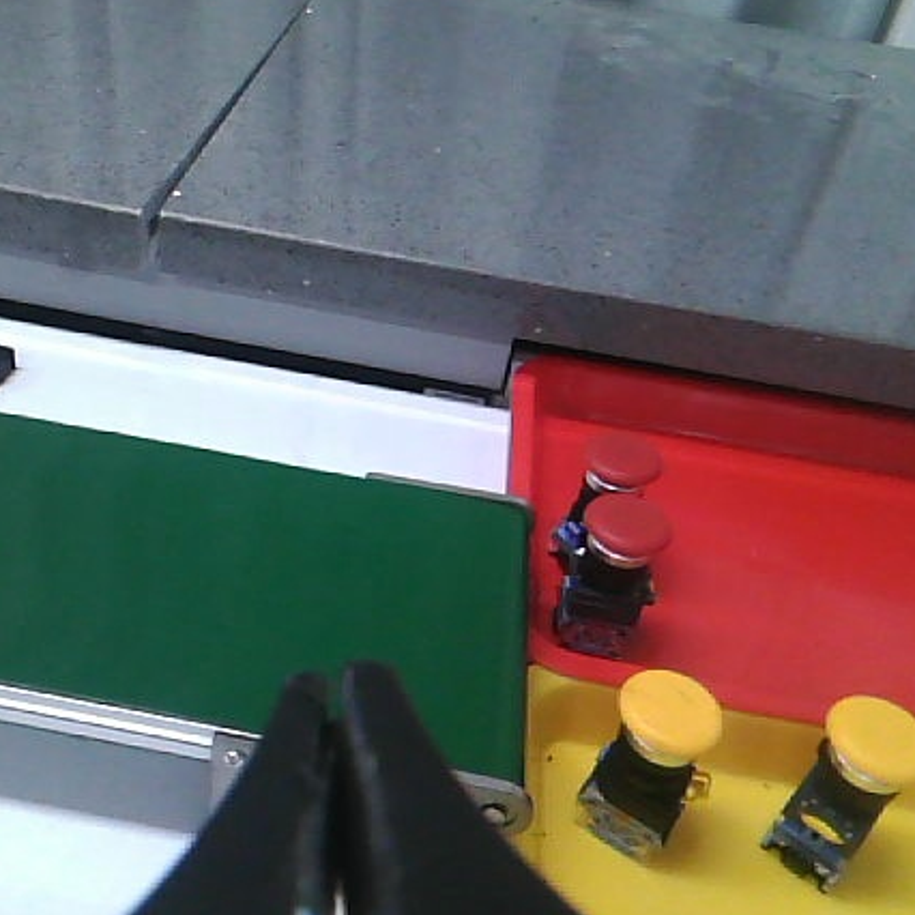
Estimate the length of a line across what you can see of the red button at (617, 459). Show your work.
Real size ≈ 3.7 cm
Edge pixels: (584, 455), (662, 466)
Size in the image = √((662 - 584)² + (466 - 455)²) = 79 px
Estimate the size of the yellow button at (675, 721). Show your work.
Real size ≈ 3.6 cm
Edge pixels: (641, 672), (698, 755)
Size in the image = √((698 - 641)² + (755 - 672)²) = 101 px
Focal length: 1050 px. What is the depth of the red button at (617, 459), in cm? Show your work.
Depth = focal length · real size / size in the image = 1050 · 3.7 / 79 = 49.2 cm
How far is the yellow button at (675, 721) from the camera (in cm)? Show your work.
Depth = focal length · real size / size in the image = 1050 · 3.6 / 101 = 37.4 cm
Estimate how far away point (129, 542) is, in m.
0.439
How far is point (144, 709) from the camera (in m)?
0.377
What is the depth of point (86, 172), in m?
0.637
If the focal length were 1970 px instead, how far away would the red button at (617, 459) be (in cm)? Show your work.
Depth = focal length · real size / size in the image = 1970 · 3.7 / 79 = 92.3 cm
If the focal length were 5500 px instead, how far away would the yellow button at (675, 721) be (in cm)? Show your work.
Depth = focal length · real size / size in the image = 5500 · 3.6 / 101 = 196.0 cm
